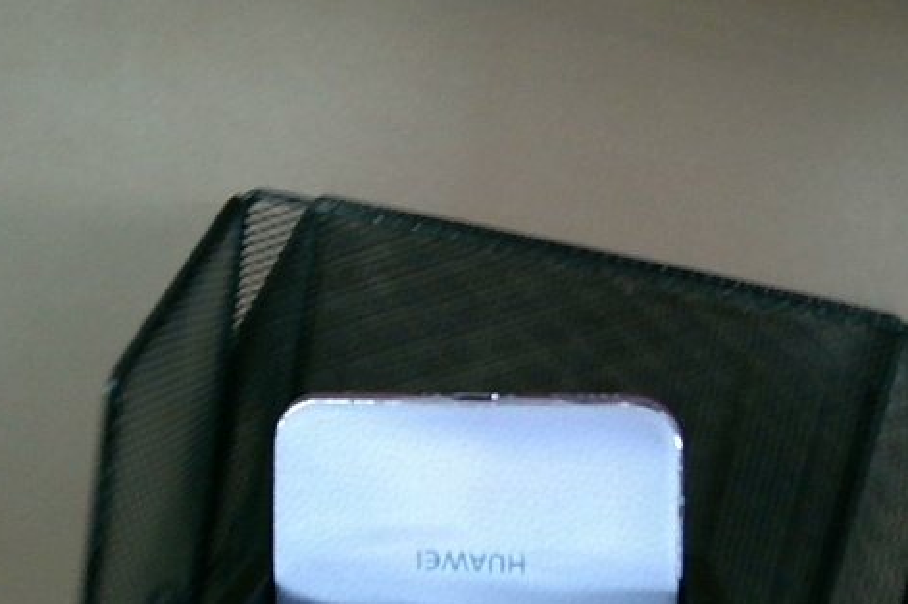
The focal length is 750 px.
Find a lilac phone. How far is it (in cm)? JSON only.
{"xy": [478, 558], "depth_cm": 13.2}
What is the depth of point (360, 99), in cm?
29.2
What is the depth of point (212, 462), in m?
0.238
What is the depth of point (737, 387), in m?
0.304
